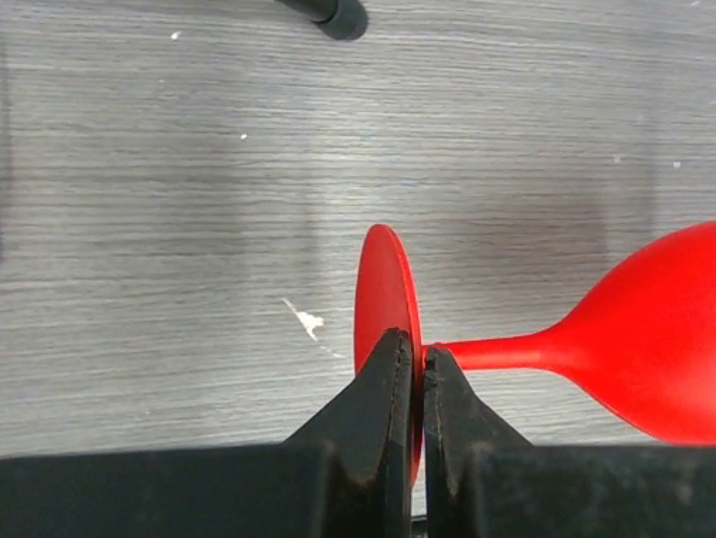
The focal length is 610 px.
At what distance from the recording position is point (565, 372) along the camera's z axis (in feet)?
0.58

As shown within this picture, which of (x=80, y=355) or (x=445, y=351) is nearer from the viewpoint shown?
(x=445, y=351)

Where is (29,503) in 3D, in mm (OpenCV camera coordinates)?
(-17, 12, 34)

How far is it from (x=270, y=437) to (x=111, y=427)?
0.07 metres

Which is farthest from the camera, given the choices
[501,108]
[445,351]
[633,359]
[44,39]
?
[501,108]

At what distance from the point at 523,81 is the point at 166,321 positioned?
0.623ft

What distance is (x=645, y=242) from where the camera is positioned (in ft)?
0.97

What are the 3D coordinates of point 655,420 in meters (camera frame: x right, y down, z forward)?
(0.088, 0.045, 0.171)

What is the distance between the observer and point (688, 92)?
0.29m

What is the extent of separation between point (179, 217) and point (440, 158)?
114 mm

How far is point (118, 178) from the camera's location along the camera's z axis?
25.8 centimetres

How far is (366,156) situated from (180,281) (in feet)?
0.31

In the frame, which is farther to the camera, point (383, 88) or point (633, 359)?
point (383, 88)

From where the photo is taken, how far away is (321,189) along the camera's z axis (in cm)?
27.0

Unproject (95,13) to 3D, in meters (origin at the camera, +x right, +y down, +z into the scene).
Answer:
(-0.099, -0.097, 0.249)

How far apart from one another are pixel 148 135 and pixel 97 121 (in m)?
0.02

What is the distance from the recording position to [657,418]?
170 millimetres

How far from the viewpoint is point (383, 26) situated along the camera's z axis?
0.27 metres

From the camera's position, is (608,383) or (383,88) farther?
(383,88)

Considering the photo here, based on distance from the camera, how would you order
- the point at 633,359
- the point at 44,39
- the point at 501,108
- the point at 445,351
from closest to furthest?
the point at 445,351
the point at 633,359
the point at 44,39
the point at 501,108

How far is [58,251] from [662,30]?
0.945ft

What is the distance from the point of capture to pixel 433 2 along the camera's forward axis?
0.27 meters

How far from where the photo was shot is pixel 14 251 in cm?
25.6
